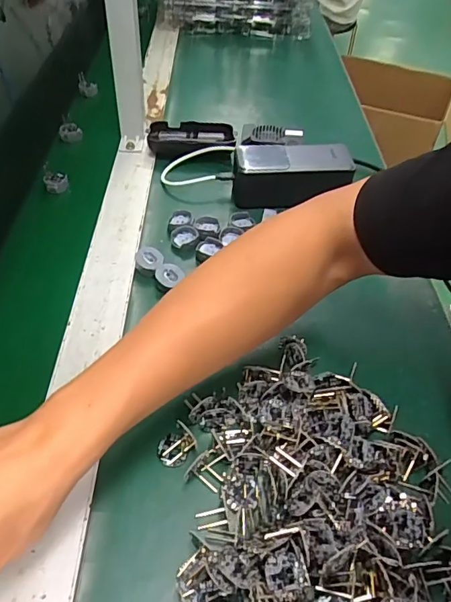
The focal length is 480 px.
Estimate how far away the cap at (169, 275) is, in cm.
45.5
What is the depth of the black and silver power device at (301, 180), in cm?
54.2
